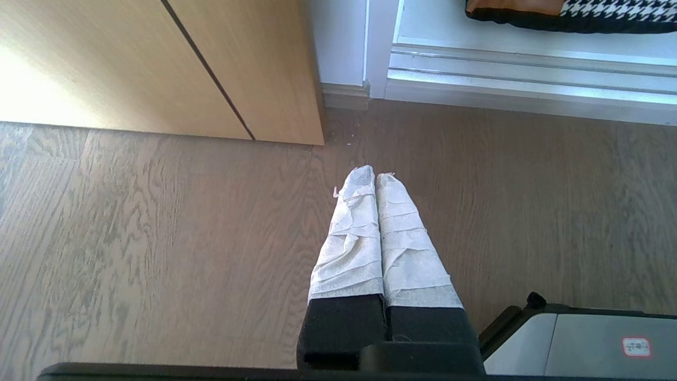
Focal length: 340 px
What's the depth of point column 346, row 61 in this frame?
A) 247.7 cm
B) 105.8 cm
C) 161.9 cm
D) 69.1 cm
D) 69.1 cm

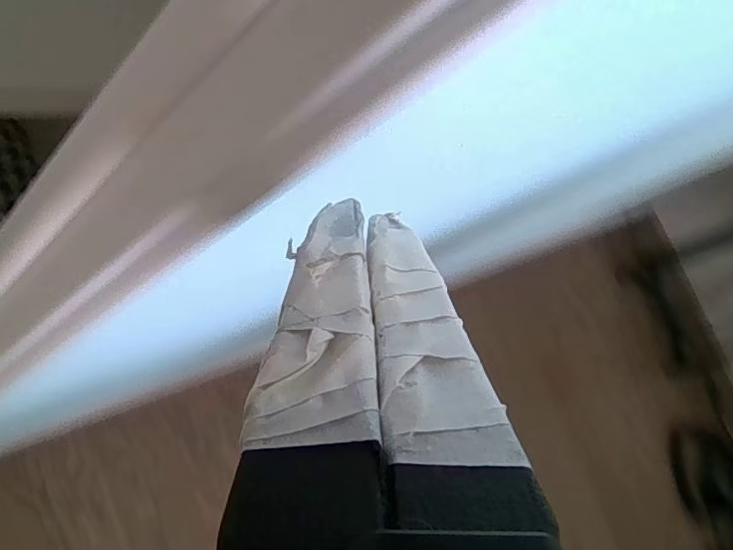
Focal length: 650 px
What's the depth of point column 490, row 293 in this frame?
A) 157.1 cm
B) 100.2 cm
A) 157.1 cm

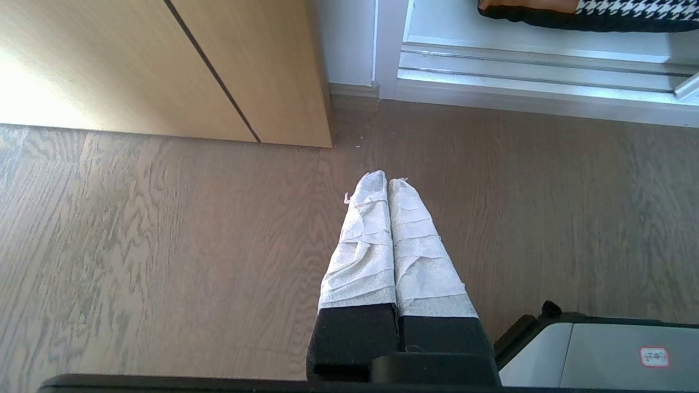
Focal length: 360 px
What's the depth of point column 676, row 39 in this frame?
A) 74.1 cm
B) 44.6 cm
A) 74.1 cm

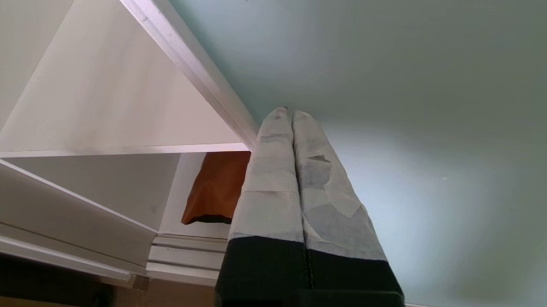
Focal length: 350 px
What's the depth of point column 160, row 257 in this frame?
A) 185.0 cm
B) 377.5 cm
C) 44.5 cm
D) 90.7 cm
D) 90.7 cm

